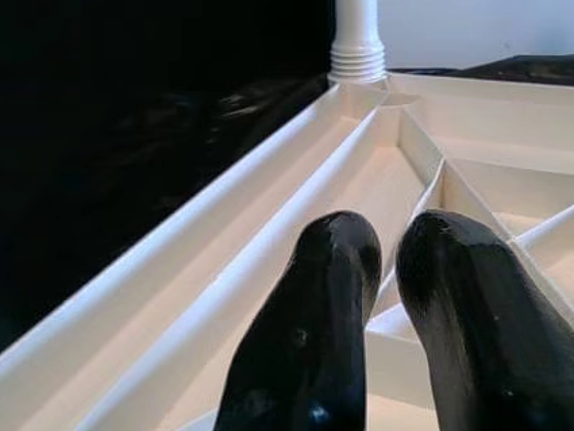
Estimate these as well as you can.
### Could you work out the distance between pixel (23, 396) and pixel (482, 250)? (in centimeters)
Around 18.0 centimeters.

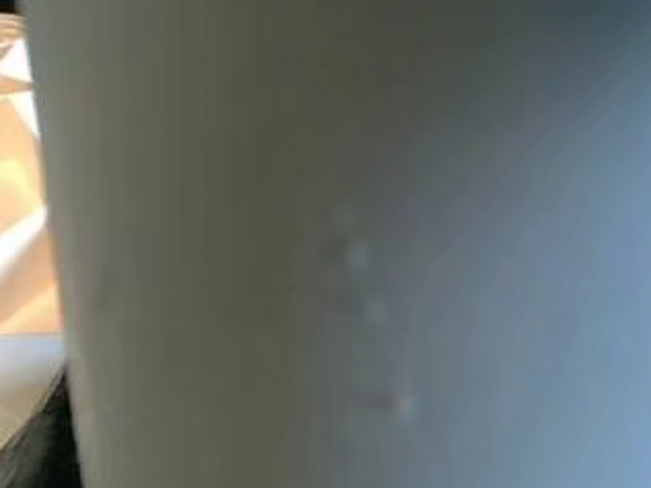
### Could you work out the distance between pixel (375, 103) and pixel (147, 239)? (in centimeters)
Around 1.8 centimeters.

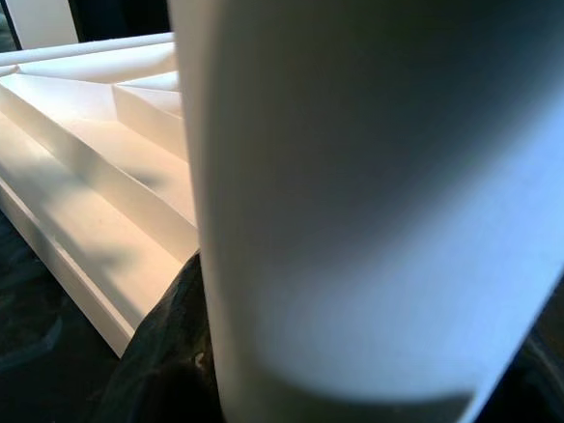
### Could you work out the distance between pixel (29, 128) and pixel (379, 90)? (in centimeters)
Around 26.7 centimeters.

